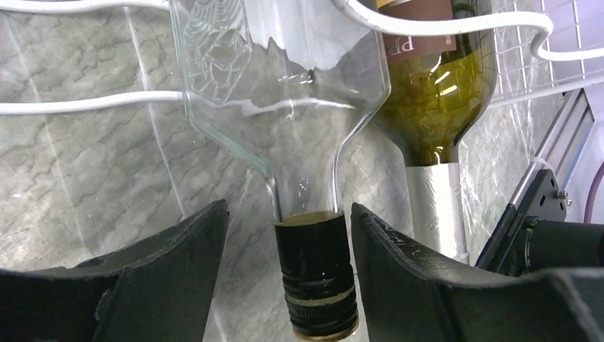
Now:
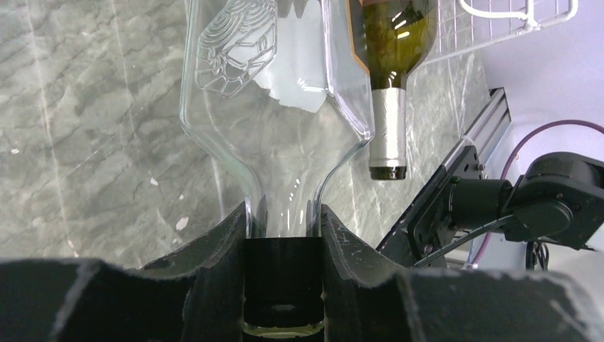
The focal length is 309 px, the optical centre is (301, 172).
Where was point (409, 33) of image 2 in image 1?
[456, 87]
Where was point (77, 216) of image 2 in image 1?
out of view
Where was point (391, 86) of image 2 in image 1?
[439, 162]
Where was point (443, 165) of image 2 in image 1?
[511, 204]
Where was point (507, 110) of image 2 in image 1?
[588, 108]
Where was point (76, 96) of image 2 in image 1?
hidden
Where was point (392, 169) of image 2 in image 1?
hidden
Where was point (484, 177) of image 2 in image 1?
[566, 202]
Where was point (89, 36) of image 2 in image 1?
[23, 197]
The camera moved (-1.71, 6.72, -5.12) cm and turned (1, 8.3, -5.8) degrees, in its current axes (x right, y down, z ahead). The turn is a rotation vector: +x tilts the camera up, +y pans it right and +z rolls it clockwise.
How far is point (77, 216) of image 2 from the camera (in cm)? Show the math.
Match in image 1: out of view, so can't triangulate
Depth by eye ≈ 14.7 cm
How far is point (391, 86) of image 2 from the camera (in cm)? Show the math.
Match in image 1: (439, 162)
Lens distortion: small
Without the rotation = (439, 162) rotated by (-1, -8.3, 5.8) degrees = (388, 179)
Disparity in y = 179 - 86 = 93 px
Pixels from centre = 179 - 172 = 7 px
Depth = (focal length · move down - pixels from centre · move ahead) / disparity = (309 · 6.72 - 7 · (-5.12)) / 93 = (2076.48 - (-35.84)) / 93 = 2112.32 / 93 = 22.7 cm
